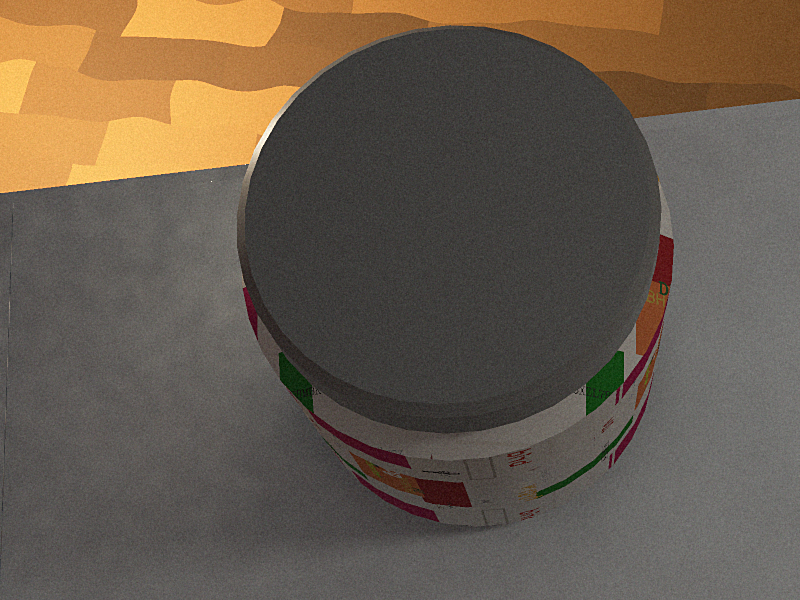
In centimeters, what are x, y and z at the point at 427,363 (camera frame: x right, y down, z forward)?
(0.5, 1.1, 23.4)

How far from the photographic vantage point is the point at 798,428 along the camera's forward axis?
0.317 m

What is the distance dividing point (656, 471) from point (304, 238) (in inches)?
4.68

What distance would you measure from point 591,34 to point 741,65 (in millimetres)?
98

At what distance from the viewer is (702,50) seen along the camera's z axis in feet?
2.826

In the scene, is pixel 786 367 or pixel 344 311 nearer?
pixel 344 311

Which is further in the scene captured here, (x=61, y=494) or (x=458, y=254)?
(x=61, y=494)

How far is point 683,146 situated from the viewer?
34.5 centimetres

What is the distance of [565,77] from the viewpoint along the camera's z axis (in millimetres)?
249

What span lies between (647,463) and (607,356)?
87mm

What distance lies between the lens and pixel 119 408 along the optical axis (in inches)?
13.37

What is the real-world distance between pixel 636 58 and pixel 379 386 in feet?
2.209

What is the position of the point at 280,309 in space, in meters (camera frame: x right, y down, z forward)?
(-0.022, 0.002, 0.241)

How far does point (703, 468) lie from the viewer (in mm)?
316

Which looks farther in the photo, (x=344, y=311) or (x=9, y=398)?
(x=9, y=398)

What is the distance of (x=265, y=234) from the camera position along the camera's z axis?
0.807ft

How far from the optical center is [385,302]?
23.9 centimetres

